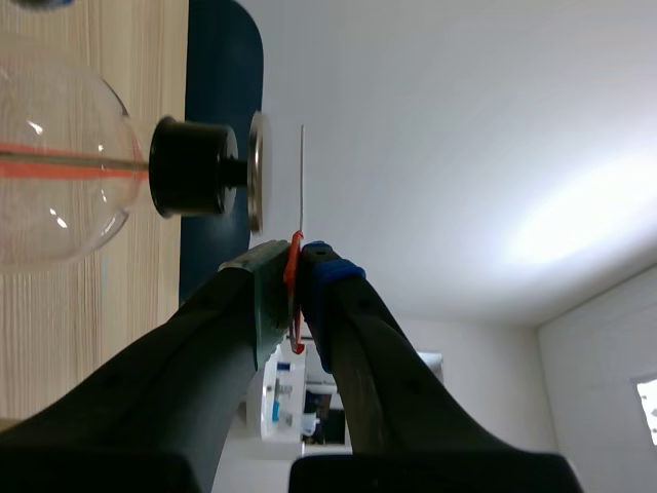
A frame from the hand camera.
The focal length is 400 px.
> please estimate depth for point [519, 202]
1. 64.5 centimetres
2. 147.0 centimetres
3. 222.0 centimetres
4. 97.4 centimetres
2
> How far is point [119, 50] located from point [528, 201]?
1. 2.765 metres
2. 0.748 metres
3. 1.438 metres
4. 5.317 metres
3
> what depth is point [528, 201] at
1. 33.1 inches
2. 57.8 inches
2
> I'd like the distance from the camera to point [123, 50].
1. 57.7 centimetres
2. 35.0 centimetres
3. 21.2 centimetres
2
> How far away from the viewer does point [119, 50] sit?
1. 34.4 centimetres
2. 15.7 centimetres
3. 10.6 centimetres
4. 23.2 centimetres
1
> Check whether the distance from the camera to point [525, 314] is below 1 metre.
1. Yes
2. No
2
